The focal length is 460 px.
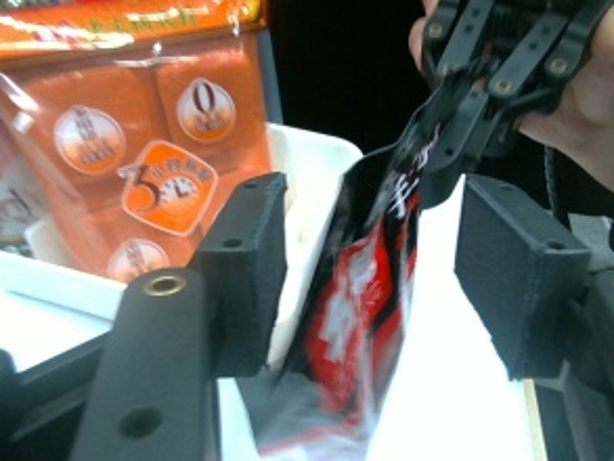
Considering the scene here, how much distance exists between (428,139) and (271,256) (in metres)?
0.088

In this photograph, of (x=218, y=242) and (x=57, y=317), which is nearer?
(x=218, y=242)

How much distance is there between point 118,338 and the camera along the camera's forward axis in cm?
6.4

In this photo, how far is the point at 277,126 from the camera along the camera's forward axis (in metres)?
0.328

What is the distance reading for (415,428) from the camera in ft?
0.837

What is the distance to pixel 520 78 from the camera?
0.524 feet

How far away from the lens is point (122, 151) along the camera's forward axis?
26.9cm

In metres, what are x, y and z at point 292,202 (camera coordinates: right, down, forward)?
(-0.010, -0.022, 0.353)

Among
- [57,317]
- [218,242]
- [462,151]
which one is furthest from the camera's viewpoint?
[57,317]

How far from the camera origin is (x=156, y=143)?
278 millimetres

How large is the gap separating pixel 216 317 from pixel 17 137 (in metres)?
0.226

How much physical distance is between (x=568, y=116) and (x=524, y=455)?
188 millimetres

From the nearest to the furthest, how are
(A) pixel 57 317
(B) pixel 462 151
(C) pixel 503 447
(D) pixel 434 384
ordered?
(B) pixel 462 151, (C) pixel 503 447, (D) pixel 434 384, (A) pixel 57 317

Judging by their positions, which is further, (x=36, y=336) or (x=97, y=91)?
(x=36, y=336)

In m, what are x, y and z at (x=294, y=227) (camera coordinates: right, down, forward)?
(-0.008, -0.002, 0.310)

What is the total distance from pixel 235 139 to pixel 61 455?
25.2 centimetres

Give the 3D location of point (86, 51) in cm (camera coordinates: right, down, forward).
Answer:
(-11.5, -9.4, 24.7)

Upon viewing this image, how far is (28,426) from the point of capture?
0.212ft

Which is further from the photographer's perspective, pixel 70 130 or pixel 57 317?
pixel 57 317

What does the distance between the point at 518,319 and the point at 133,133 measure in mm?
244

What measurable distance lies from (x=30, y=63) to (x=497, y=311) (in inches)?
9.83

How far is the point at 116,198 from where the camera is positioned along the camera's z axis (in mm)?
274

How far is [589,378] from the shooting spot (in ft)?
0.237
